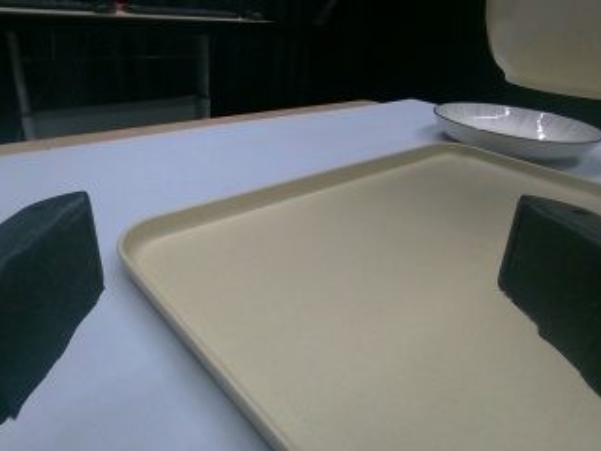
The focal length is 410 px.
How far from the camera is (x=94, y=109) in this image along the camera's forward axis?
1470mm

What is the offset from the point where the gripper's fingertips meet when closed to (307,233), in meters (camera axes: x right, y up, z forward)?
(0.006, -0.010, 0.160)

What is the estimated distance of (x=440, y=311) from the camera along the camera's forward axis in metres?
0.21

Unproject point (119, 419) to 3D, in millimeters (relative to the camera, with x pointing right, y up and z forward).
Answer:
(-64, -68, 139)

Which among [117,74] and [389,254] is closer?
[389,254]

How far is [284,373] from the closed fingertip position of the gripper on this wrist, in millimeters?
85

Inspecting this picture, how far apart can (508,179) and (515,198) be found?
0.04 metres

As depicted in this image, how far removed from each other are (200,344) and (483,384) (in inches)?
4.59

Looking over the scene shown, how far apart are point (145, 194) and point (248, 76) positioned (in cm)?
142.1

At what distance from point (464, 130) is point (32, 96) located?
1.58m

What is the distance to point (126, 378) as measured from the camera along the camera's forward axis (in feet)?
0.51

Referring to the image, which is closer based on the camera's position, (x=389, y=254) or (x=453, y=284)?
(x=453, y=284)

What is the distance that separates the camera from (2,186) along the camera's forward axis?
28.8 centimetres

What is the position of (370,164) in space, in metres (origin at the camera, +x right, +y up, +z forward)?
(0.063, 0.055, 0.373)

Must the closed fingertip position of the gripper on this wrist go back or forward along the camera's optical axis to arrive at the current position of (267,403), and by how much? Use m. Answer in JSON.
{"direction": "forward", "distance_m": 0.043}

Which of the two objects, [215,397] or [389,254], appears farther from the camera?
[389,254]

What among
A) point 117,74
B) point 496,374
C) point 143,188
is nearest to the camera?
point 496,374

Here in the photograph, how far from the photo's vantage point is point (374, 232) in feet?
0.92

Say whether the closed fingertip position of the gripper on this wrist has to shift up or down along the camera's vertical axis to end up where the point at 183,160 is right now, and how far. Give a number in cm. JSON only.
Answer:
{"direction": "up", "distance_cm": 5.5}

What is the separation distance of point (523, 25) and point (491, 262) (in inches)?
5.80

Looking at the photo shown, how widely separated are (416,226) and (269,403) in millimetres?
182

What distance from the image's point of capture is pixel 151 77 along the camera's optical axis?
1.62 metres

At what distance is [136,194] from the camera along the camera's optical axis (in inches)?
11.73

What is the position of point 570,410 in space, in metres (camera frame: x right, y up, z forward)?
(0.104, -0.072, 0.164)

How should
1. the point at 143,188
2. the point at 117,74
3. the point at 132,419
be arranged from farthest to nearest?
the point at 117,74, the point at 143,188, the point at 132,419

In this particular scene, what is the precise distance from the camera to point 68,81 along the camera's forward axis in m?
1.50

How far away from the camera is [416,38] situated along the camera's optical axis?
3.405 feet
